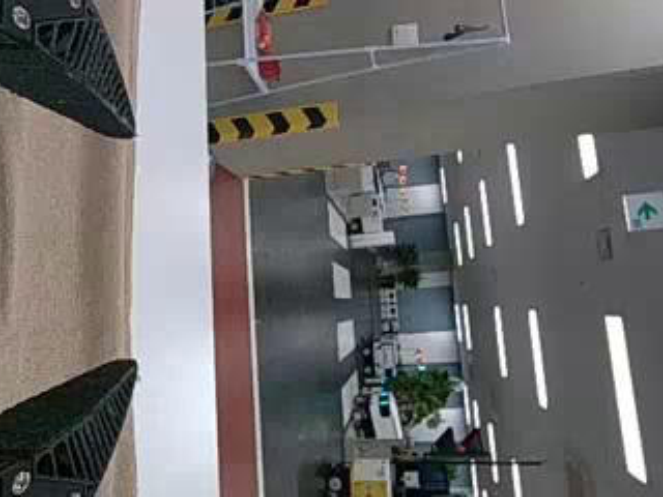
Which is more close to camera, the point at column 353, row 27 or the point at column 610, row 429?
It's the point at column 353, row 27.
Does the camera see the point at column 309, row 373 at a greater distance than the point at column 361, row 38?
yes
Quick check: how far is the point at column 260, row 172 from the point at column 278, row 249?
~1.21 m
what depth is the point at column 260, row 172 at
Somewhere near 2.97 m.
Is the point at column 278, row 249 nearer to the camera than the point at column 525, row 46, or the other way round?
The point at column 525, row 46, it seems.
